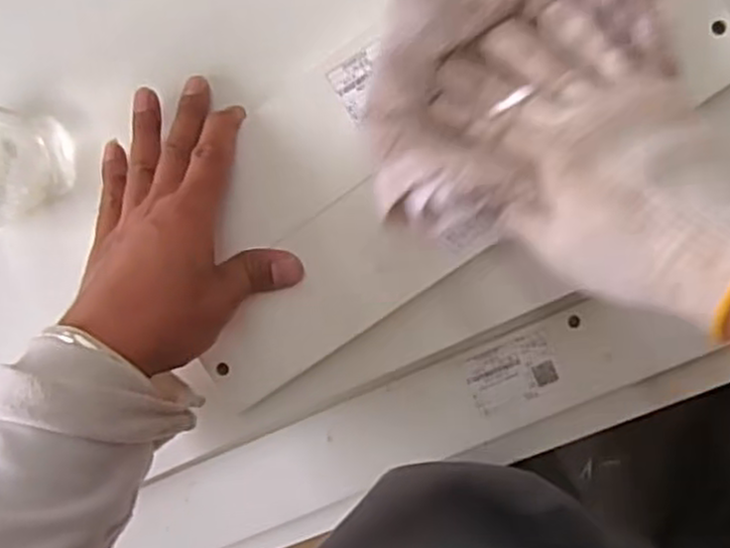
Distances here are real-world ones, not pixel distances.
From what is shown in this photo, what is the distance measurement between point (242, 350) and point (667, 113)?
26.1 centimetres

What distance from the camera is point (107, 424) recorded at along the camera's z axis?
0.346m

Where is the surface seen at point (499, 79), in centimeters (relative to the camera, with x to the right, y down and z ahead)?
(7.1, -10.2, 40.7)

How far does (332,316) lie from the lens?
1.461ft

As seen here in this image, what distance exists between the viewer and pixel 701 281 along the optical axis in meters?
0.327

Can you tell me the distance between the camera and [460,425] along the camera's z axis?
0.490 m

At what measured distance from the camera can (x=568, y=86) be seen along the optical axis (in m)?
0.395

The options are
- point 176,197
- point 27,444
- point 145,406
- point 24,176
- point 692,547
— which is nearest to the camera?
point 27,444

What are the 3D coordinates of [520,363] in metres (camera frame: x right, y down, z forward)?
(0.097, 0.056, 0.479)

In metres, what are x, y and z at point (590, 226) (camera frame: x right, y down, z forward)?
(0.103, -0.022, 0.351)

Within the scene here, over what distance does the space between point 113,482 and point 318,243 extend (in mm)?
167

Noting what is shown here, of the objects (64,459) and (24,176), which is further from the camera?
(24,176)

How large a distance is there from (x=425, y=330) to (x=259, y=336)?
99 mm

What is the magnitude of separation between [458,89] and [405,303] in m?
0.123

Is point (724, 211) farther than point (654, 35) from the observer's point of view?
No

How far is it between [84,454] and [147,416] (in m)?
0.037

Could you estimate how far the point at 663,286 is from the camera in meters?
0.340

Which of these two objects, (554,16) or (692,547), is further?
(692,547)

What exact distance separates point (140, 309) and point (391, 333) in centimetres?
15.2

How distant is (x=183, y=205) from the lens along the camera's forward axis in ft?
1.319

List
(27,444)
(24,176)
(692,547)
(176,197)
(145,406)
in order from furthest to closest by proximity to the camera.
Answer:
(692,547), (24,176), (176,197), (145,406), (27,444)

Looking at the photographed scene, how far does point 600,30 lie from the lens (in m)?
0.396

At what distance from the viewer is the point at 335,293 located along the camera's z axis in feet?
1.447
